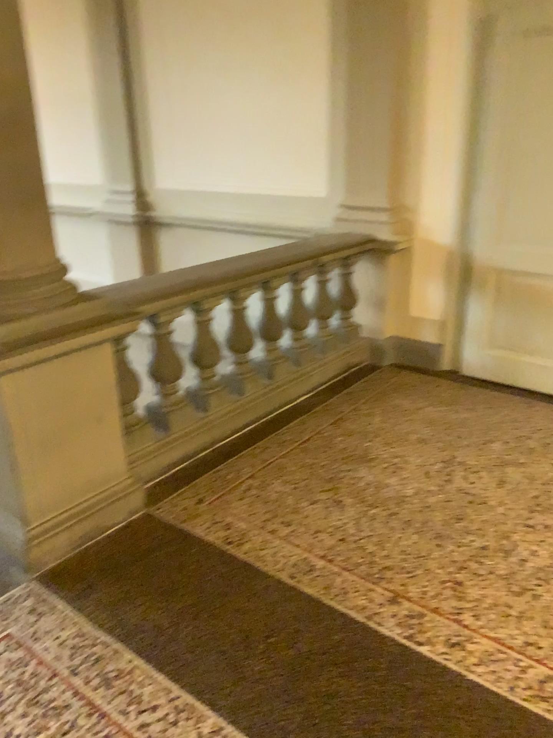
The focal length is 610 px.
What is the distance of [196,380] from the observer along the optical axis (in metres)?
3.30

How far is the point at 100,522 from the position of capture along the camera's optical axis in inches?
101

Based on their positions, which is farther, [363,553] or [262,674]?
[363,553]

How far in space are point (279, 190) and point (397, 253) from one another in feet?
3.61

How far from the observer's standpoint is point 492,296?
12.7ft

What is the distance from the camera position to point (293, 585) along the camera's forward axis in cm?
223

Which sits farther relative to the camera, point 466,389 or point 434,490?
point 466,389

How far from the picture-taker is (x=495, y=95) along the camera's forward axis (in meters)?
3.52

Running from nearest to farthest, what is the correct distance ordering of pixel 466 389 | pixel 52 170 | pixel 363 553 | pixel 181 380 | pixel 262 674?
pixel 262 674 < pixel 52 170 < pixel 363 553 < pixel 181 380 < pixel 466 389

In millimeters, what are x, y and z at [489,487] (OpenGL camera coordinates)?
(985, -580, -2803)

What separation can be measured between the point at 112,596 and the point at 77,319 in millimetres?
1010

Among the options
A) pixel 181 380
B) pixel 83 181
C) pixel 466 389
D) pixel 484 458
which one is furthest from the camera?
pixel 466 389

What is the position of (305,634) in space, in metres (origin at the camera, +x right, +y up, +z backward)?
(0.10, -0.90, -2.01)

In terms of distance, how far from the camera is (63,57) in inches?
81.1

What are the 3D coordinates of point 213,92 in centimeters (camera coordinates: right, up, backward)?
(-48, 206, -469)

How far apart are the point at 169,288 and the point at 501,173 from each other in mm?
2164

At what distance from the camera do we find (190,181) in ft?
16.2

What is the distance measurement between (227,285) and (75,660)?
1731 millimetres

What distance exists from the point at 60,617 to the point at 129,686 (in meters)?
0.41

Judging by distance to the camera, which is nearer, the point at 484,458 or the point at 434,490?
the point at 434,490

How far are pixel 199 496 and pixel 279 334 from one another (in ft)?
4.23

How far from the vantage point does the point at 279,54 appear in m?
4.44

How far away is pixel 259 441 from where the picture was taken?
10.8 ft
